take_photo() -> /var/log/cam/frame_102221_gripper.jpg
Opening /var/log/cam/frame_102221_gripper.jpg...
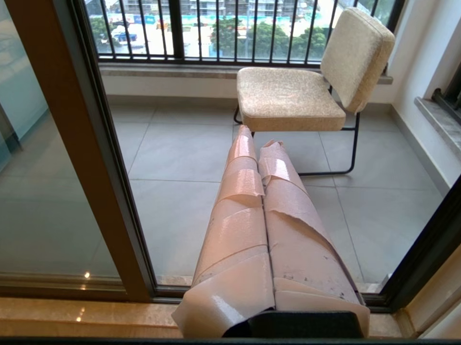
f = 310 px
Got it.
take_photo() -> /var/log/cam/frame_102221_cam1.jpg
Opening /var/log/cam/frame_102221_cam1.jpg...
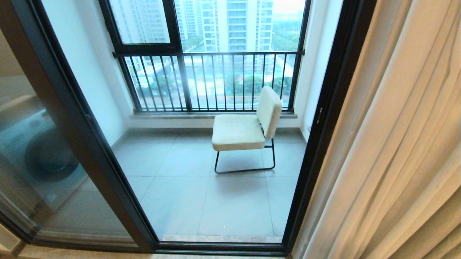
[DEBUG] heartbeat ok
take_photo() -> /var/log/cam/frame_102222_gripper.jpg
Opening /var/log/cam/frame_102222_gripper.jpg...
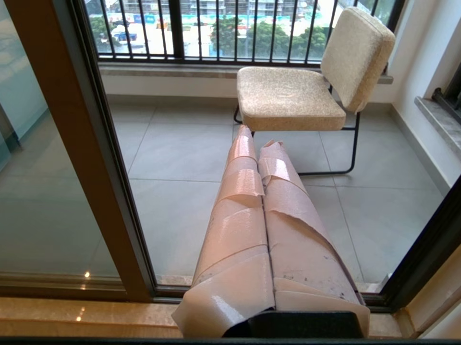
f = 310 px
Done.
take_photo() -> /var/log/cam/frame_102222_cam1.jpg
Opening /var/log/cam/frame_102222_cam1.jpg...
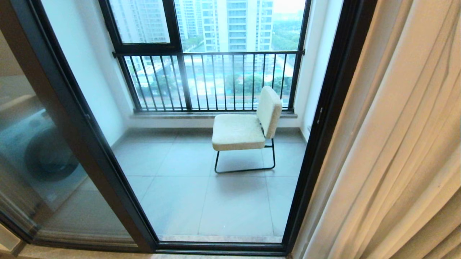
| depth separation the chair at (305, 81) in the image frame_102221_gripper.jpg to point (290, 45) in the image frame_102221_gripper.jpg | 0.3 m |
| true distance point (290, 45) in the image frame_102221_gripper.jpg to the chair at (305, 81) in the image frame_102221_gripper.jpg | 0.4 m |
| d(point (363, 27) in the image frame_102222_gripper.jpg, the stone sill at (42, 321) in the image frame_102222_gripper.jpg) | 1.8 m |
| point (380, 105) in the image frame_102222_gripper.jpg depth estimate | 2.3 m |
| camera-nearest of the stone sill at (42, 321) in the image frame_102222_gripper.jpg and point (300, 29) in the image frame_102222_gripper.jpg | the stone sill at (42, 321) in the image frame_102222_gripper.jpg |
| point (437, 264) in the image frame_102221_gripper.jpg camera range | 0.9 m |
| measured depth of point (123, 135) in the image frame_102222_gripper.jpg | 2.0 m |
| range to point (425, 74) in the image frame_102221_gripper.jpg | 1.9 m |
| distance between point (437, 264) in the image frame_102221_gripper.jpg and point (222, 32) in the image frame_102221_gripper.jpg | 1.8 m |
